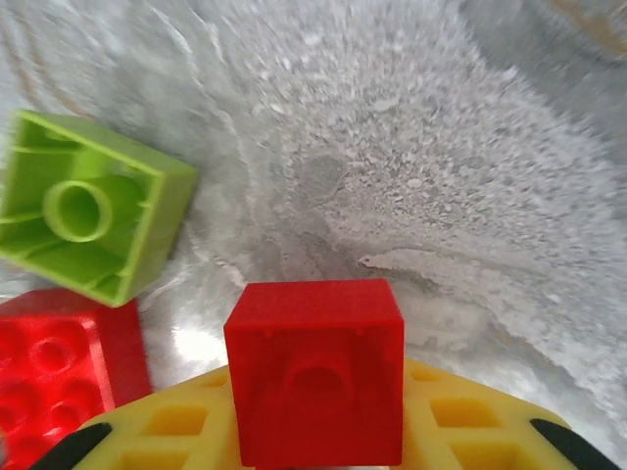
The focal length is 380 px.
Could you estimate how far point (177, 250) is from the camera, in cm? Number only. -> 10.4
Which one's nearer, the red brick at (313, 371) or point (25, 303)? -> red brick at (313, 371)
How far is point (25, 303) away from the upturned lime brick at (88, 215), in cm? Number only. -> 3.5
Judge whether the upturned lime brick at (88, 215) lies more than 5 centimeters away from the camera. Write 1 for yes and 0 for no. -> 1
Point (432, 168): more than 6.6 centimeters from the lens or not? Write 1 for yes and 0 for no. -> 1
